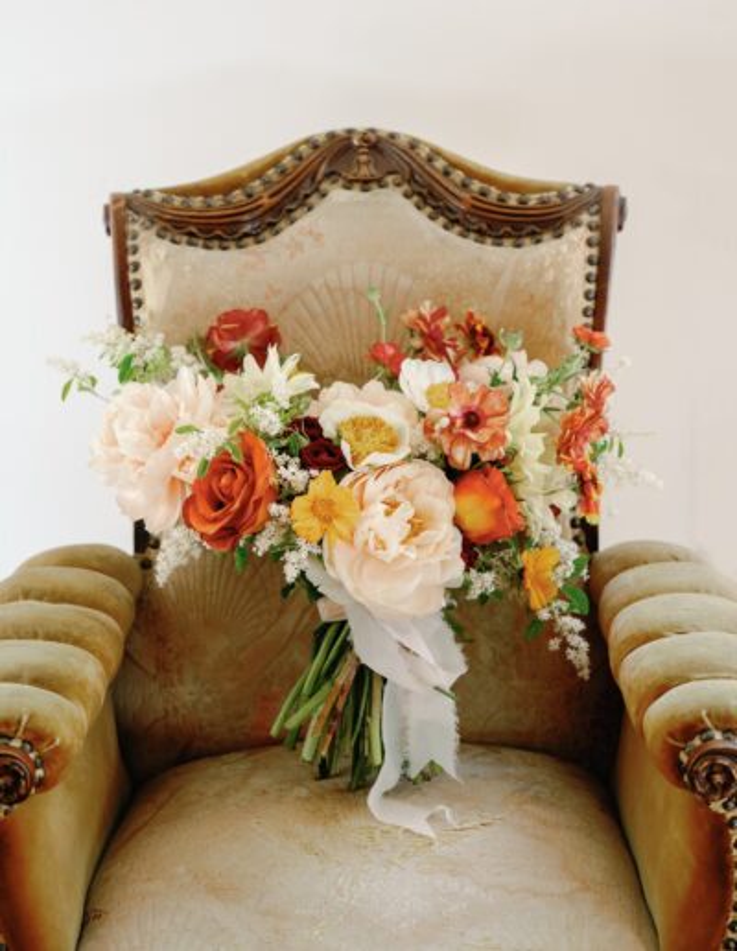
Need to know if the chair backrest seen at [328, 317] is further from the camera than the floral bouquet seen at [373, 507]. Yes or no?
Yes
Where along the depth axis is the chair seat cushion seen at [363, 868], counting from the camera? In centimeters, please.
That's 158.5 cm.
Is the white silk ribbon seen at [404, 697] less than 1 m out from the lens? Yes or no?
No
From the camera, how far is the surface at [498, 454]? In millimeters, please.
Its depth is about 1566 mm.
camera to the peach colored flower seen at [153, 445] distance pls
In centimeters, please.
Maybe 160.7 cm.
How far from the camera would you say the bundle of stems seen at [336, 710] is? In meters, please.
1.720 m.
